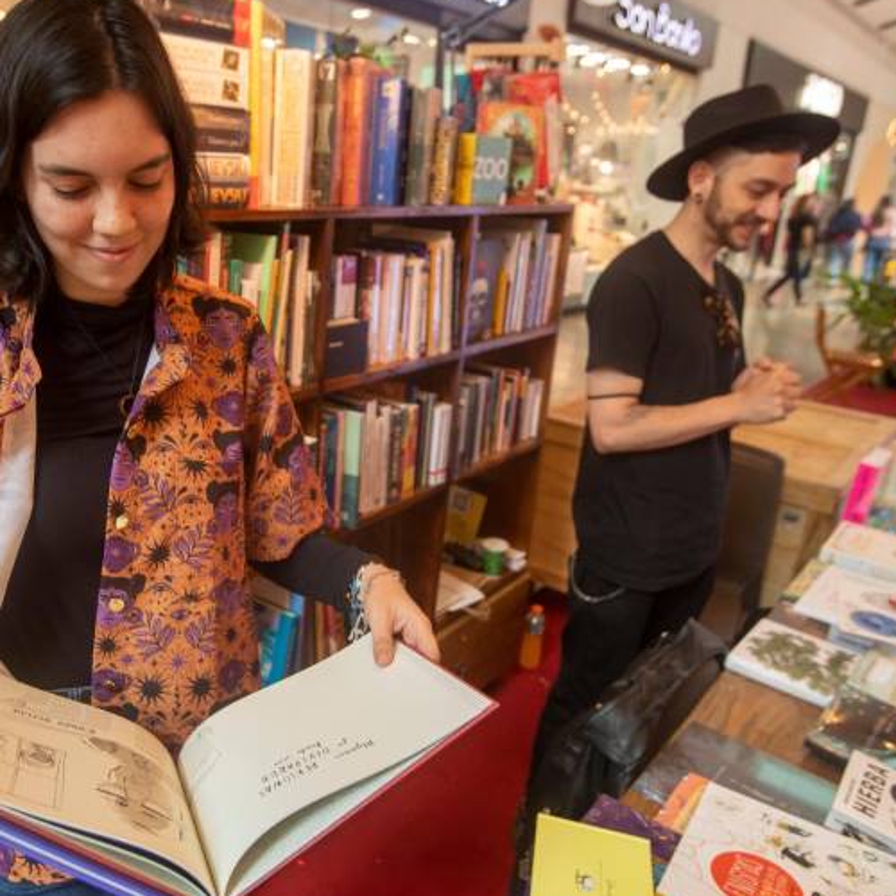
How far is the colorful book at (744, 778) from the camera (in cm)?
111.2
